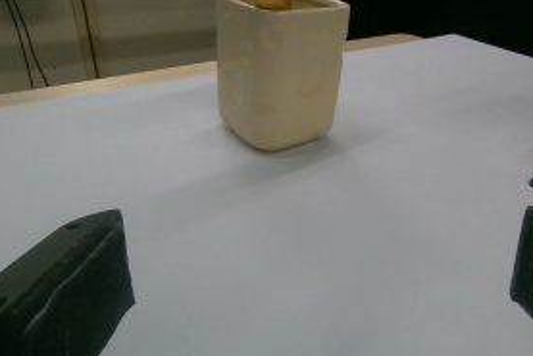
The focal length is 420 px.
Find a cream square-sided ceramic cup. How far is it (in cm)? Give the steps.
Pixel: (279, 47)
Edges: (282, 12), (282, 147)
Apparent size = 147 − 12 = 135 px
True size ≈ 10.0 cm
Distance from the camera = focal length × true size ÷ apparent size = 420 × 10.0 ÷ 135 = 31.1 cm
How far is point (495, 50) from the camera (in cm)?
63.8
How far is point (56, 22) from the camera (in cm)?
126.5
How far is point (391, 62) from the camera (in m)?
0.561
